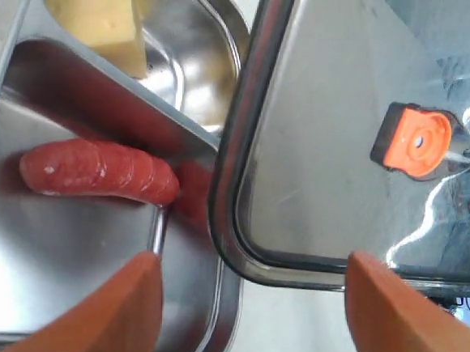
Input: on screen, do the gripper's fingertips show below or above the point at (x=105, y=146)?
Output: below
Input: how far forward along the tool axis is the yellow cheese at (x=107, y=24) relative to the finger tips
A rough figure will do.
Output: 12 centimetres
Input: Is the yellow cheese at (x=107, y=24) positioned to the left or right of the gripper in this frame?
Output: left
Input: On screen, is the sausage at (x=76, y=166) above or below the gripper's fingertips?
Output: above
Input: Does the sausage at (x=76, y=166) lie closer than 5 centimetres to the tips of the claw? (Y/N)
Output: N
